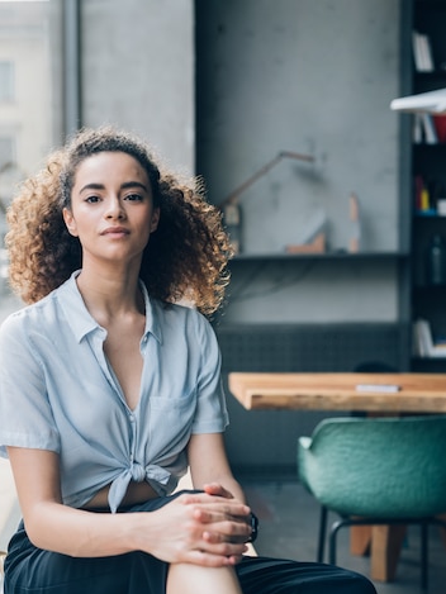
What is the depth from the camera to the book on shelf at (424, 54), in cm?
520.3
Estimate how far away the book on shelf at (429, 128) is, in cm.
523.0
